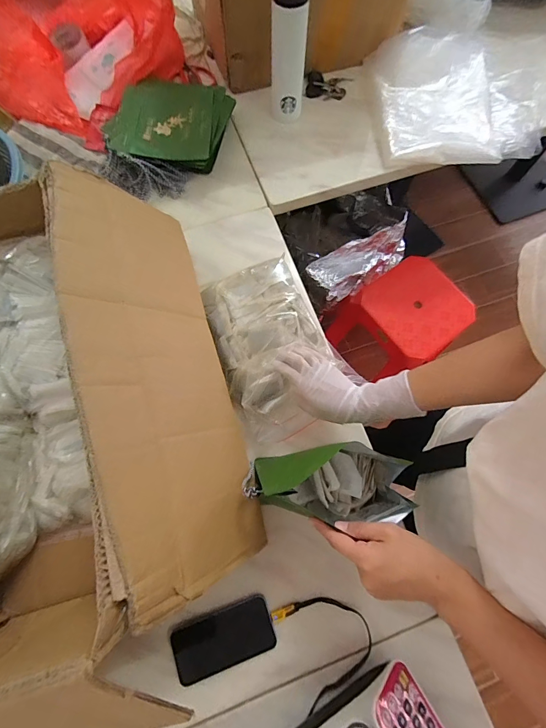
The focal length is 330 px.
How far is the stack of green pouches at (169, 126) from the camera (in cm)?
71.2
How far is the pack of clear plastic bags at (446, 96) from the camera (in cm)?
76.0
